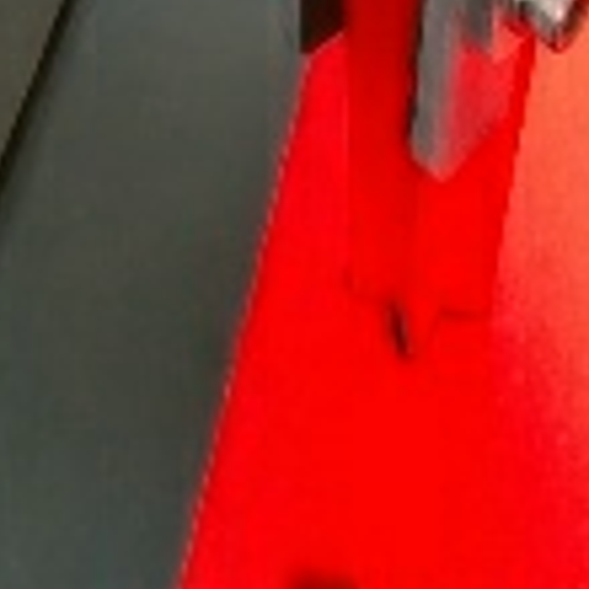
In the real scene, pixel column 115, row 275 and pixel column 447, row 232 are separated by 14 centimetres, point to point.
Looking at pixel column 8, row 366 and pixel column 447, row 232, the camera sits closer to pixel column 447, row 232.
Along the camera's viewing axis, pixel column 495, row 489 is 19 centimetres out.
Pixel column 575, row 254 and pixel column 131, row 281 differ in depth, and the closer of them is pixel column 575, row 254.
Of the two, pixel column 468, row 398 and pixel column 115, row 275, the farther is pixel column 115, row 275.
